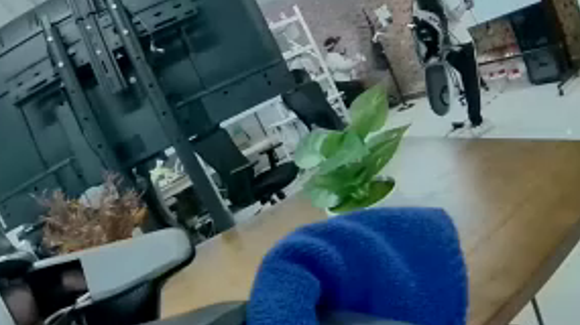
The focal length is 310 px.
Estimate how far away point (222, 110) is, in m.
0.98
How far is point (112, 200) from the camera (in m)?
0.56
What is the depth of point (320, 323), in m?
0.09
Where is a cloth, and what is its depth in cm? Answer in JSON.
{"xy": [355, 256], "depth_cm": 10.6}
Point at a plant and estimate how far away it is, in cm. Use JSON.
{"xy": [351, 163], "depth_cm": 36.1}
